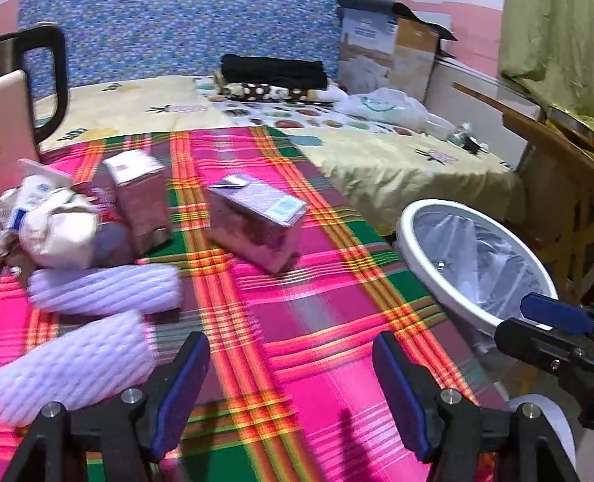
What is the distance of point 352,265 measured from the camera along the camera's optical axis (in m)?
0.262

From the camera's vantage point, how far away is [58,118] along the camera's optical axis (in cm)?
29.6

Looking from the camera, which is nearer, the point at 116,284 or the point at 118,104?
the point at 116,284

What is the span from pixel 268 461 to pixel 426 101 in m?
1.641

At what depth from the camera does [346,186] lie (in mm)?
675

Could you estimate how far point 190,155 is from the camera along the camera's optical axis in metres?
0.372

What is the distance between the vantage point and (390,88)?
46.19 inches

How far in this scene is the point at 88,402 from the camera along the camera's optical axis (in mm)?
115

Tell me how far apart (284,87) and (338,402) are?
3.707ft

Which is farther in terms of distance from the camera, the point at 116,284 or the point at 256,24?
the point at 256,24

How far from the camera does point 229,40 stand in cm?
115.0

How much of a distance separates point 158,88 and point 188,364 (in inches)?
50.07

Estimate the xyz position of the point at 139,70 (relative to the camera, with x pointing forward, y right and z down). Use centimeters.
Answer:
(106.7, -70.6, -79.5)

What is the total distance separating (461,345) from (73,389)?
270mm

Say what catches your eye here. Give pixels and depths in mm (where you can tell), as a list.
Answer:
- bed [391, 152]: 801 mm
- steel kettle [2, 54]
- cardboard box [391, 44]: 1033 mm
- plaid-covered table [319, 312]: 212 mm

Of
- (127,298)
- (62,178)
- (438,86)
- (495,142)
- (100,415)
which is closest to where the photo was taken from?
(100,415)

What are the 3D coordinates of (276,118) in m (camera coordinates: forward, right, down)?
(0.852, -0.061, -0.371)

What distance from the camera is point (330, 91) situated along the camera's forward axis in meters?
1.119
